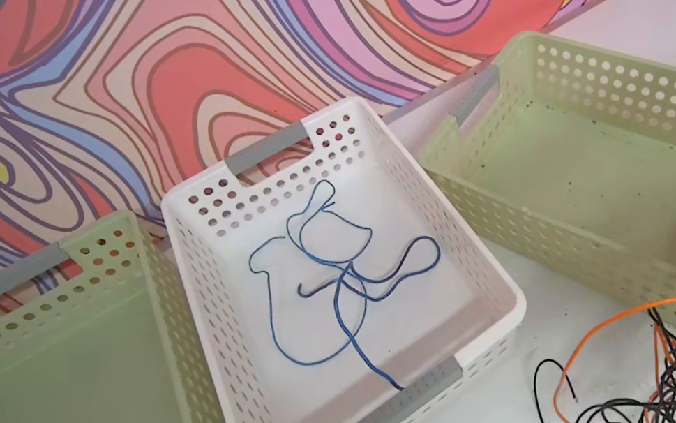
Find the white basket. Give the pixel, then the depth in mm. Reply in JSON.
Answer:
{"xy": [502, 276], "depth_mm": 321}

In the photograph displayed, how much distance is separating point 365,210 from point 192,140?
0.198 metres

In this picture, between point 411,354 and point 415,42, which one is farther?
point 415,42

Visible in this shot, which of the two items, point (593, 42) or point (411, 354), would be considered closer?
point (411, 354)

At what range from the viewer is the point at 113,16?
19.17 inches

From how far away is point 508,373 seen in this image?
35.8 centimetres

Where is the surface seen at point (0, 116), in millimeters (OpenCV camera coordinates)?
(-272, -73, 504)

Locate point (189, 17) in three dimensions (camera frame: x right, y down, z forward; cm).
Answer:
(-12.7, -16.7, 50.4)

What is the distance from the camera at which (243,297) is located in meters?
0.492

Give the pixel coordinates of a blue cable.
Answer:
(340, 289)

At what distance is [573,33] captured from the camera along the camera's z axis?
586mm

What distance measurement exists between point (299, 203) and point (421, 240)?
0.147 meters

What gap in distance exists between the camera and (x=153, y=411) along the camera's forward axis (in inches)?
17.99

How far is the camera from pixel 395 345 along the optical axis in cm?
40.8

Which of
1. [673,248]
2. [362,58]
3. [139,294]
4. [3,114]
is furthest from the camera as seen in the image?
[362,58]

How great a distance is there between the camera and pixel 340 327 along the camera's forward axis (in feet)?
1.435

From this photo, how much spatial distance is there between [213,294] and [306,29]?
27.6 cm

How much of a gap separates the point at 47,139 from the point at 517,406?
47.7cm

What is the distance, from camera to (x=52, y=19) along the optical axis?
0.475m
